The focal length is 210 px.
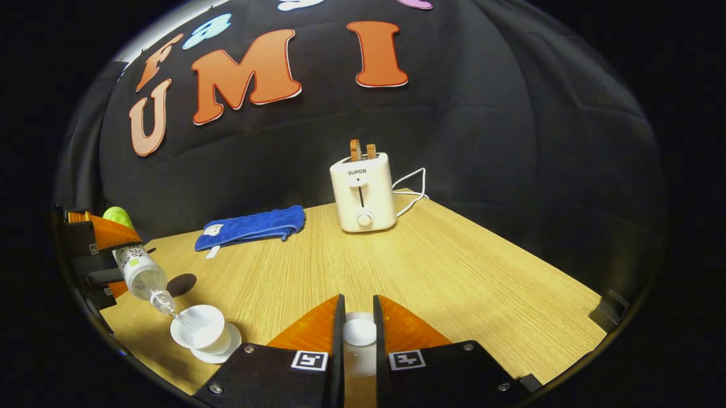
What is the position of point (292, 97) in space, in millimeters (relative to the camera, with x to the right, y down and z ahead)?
(-203, -354, 507)

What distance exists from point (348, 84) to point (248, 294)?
0.634 meters

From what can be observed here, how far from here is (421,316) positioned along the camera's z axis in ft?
0.619

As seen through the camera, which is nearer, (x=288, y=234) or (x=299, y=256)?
(x=299, y=256)

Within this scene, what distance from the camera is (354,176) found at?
15.56 inches

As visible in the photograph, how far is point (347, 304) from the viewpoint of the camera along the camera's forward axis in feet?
0.764

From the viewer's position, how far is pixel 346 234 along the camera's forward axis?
45.6cm

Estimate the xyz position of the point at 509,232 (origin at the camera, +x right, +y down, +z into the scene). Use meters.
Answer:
(0.451, 0.096, 0.517)

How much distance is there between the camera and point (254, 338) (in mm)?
172

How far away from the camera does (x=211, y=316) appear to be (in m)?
0.140

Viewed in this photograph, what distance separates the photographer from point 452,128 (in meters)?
0.571

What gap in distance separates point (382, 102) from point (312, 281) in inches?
22.27

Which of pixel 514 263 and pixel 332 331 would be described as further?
pixel 514 263

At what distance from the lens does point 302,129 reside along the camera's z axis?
22.00 inches

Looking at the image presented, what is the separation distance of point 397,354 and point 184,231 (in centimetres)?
90.7

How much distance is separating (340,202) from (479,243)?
0.285 m

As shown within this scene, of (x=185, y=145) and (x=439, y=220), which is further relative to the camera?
(x=185, y=145)
